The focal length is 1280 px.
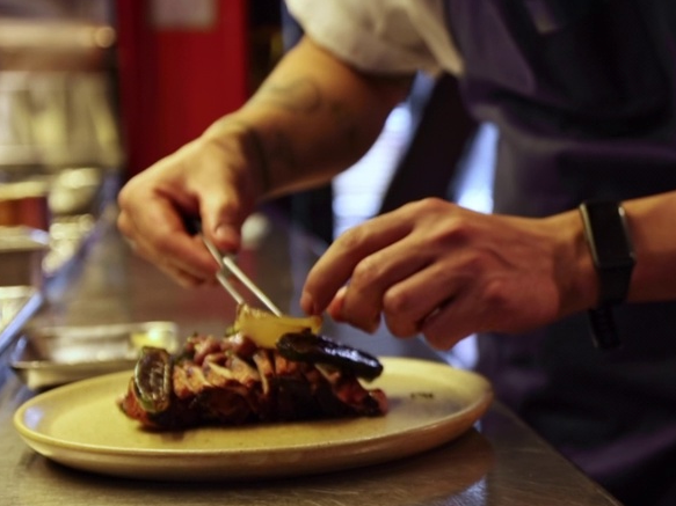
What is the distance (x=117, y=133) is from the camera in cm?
469

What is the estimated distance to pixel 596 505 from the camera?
76 cm

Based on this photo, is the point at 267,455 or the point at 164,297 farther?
the point at 164,297

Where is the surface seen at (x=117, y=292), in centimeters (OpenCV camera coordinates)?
(-32, 6, 195)

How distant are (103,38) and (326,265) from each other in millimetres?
3861

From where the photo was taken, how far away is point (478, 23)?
1.44 m

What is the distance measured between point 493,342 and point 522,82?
31 cm

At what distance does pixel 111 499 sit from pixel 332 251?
9.5 inches

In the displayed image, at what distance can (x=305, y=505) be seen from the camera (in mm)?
797

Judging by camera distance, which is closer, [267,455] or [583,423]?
[267,455]

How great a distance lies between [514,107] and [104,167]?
327 cm

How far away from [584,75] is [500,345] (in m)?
0.34

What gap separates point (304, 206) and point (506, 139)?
11.1ft

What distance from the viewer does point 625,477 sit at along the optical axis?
4.16ft

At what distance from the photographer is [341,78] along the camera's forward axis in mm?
1646

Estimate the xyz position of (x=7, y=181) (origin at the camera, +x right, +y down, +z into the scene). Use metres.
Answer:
(-0.94, -0.21, 3.86)

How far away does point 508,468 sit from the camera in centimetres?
86

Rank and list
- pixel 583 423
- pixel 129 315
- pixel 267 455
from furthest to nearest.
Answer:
pixel 129 315 → pixel 583 423 → pixel 267 455

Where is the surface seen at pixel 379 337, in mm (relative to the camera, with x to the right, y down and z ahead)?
(48, 97, 1468)

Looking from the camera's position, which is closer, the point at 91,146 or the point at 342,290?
the point at 342,290

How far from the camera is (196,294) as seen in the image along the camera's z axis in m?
1.91

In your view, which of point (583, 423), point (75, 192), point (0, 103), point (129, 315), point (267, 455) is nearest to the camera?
point (267, 455)

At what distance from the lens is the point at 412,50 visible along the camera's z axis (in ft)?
5.36
